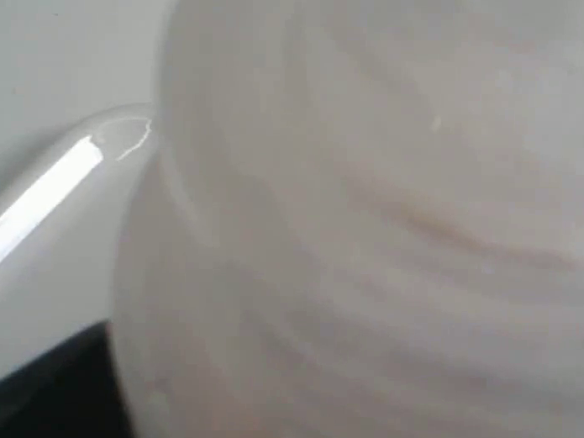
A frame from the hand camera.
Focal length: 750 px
Prompt: Is the surface at <35, 186> less than 0.37 m out from the lens? True or false?
Response: True

Prompt: Is the surface at <64, 72> less than 0.52 m out from the lens? True or false?
Response: True

Prompt: Is the surface at <18, 352> less than 0.4 m out from the lens? True or false?
Response: True

Prompt: Is the surface at <75, 155> less than 0.16 m out from the lens? True or false?
Response: False

Prompt: Is the surface at <33, 153> less than 0.4 m out from the lens? True or false?
Response: True

Prompt: Is the surface at <40, 250> less than 0.2 m out from the lens? True or false?
Response: False

Prompt: Please tell me the depth of the surface at <68, 99> as seen from the camera.
Response: ~0.301 m

